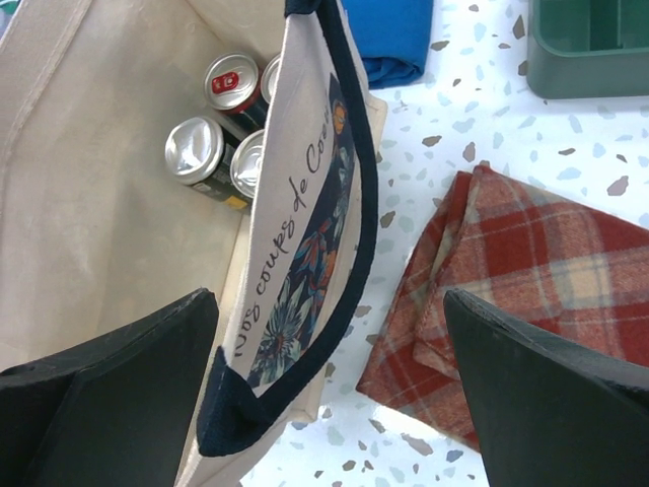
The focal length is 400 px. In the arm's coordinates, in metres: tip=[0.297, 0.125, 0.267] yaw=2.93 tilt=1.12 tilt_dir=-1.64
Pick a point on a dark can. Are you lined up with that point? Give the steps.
Dark can: at (233, 83)
Going straight down, the gripper lands at: (404, 322)
Error right in the image: about -0.115 m
Error up in the image: about 0.188 m
Image right, in the arm's axes = (cos(yaw), sin(yaw)) = (cos(2.93), sin(2.93)) = (-0.978, 0.210)
Image up, in the arm's axes = (-sin(yaw), cos(yaw)) = (-0.210, -0.978)
Move = error right * image right + error up * image up = -0.115 * (-0.978, 0.210) + 0.188 * (-0.210, -0.978) = (0.073, -0.208) m
New position = tip + move = (0.297, 0.125) + (0.073, -0.208) = (0.370, -0.083) m
Distance to move = sqrt(0.073^2 + (-0.208)^2) = 0.220 m
Lined up (within 0.02 m)? 0.220 >= 0.02, so no
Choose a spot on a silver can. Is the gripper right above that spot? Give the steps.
Silver can: at (246, 161)
Going straight down, the gripper lands at: (404, 322)
Error right in the image: about -0.095 m
Error up in the image: about 0.113 m
Image right, in the arm's axes = (cos(yaw), sin(yaw)) = (cos(2.93), sin(2.93)) = (-0.978, 0.210)
Image up, in the arm's axes = (-sin(yaw), cos(yaw)) = (-0.210, -0.978)
Move = error right * image right + error up * image up = -0.095 * (-0.978, 0.210) + 0.113 * (-0.210, -0.978) = (0.069, -0.130) m
New position = tip + move = (0.297, 0.125) + (0.069, -0.130) = (0.366, -0.005) m
Distance to move = sqrt(0.069^2 + (-0.130)^2) = 0.147 m
Lined up (within 0.02 m)? 0.147 >= 0.02, so no
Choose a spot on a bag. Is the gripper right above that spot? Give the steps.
Bag: at (106, 240)
Going straight down, the gripper lands at: (404, 322)
Error right in the image: about -0.206 m
Error up in the image: about 0.058 m
Image right, in the arm's axes = (cos(yaw), sin(yaw)) = (cos(2.93), sin(2.93)) = (-0.978, 0.210)
Image up, in the arm's axes = (-sin(yaw), cos(yaw)) = (-0.210, -0.978)
Move = error right * image right + error up * image up = -0.206 * (-0.978, 0.210) + 0.058 * (-0.210, -0.978) = (0.189, -0.100) m
New position = tip + move = (0.297, 0.125) + (0.189, -0.100) = (0.486, 0.025) m
Distance to move = sqrt(0.189^2 + (-0.100)^2) = 0.214 m
Lined up (within 0.02 m)? 0.214 >= 0.02, so no
